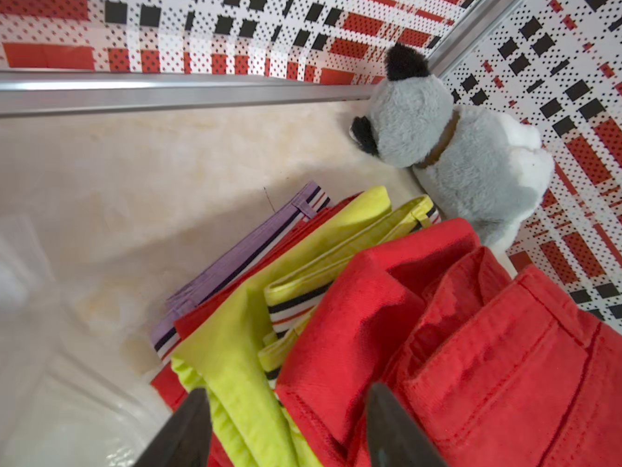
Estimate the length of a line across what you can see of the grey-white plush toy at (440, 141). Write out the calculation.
Real size ≈ 22.6 cm
Edges: (372, 97), (538, 205)
Size in the image = sqrt((538 - 372)^2 + (205 - 97)^2) = 198 px
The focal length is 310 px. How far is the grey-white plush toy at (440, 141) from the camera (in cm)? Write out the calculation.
Depth = focal length * real size / size in the image = 310 * 22.6 / 198 = 35.4 cm
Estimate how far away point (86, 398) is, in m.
0.19
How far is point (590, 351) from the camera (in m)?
0.19
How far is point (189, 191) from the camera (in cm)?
28.3
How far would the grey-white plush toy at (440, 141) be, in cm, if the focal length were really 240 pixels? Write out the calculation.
Depth = focal length * real size / size in the image = 240 * 22.6 / 198 = 27.4 cm
